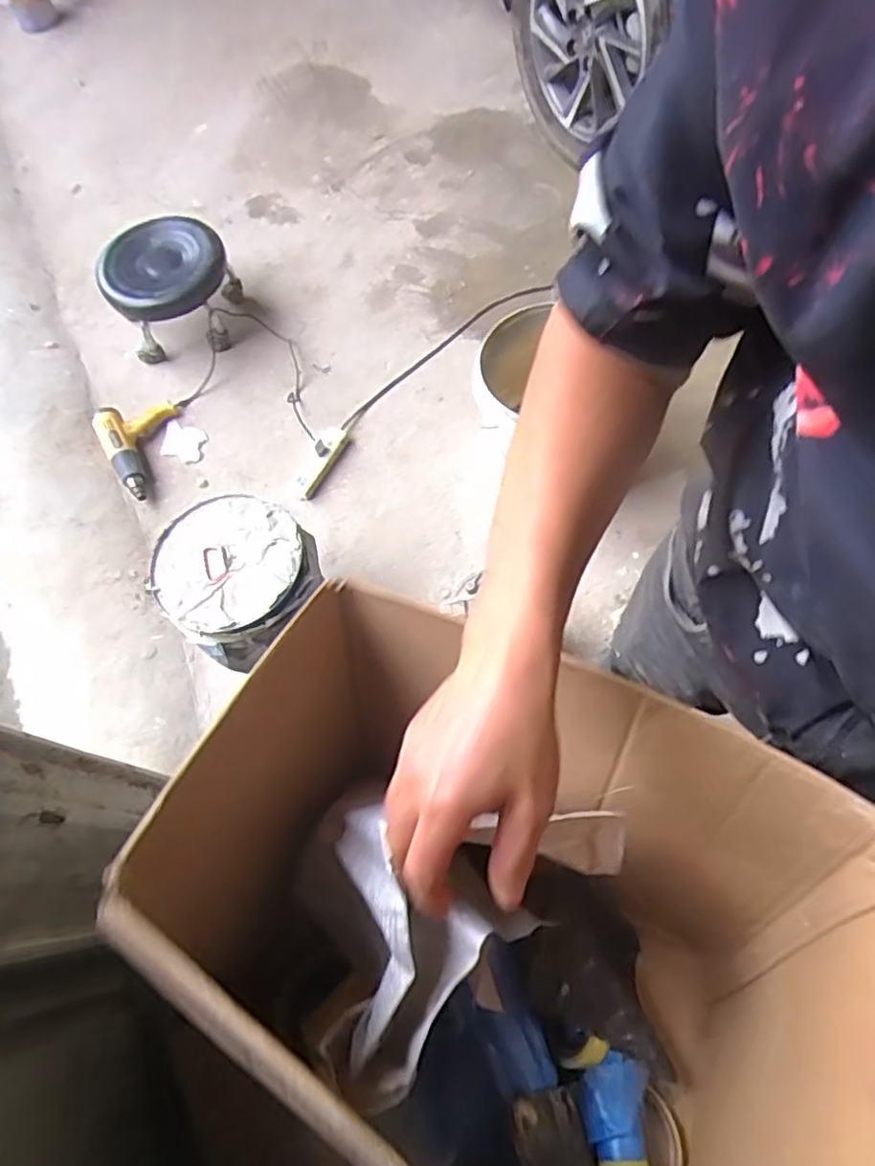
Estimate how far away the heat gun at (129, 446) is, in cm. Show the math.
Endpoints: (142, 414), (142, 502)
Physical size ~ 22.1 cm
Apparent size = 502 - 414 = 88 px
Focal length ~ 640 px
Depth = focal length * physical size / apparent size = 640 * 22.1 / 88 = 160.7 cm
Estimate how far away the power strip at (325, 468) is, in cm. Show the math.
Endpoints: (342, 429), (301, 499)
Physical size ~ 19.9 cm
Apparent size = sqrt((342 - 301)**2 + (499 - 429)**2) = 81 px
Depth = focal length * physical size / apparent size = 640 * 19.9 / 81 = 157.2 cm
